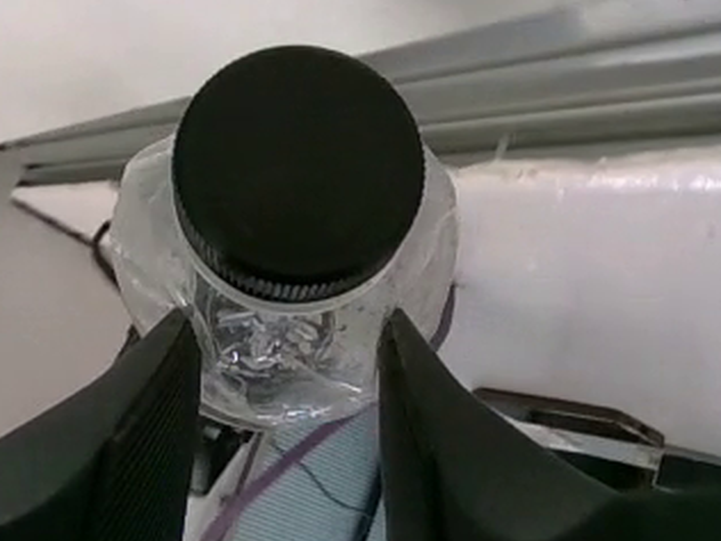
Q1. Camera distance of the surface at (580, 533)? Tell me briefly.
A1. 3.4cm, roughly.

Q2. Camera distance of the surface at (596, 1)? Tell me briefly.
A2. 23.4cm, roughly.

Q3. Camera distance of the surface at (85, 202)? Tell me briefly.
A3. 66.8cm, roughly.

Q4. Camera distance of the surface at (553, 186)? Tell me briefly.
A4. 34.0cm, roughly.

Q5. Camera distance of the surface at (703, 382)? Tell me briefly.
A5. 53.2cm, roughly.

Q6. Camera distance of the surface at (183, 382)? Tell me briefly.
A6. 10.6cm, roughly.

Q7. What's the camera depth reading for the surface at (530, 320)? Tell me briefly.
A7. Looks like 53.7cm.

